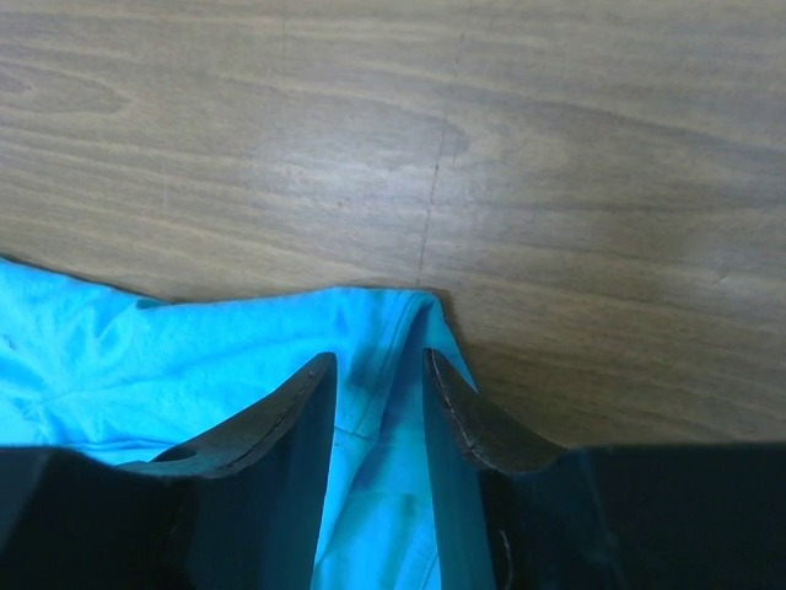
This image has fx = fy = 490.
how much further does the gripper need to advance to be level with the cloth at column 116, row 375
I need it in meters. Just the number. 0.033
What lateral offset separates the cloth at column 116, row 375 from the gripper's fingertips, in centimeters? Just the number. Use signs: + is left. 12.1
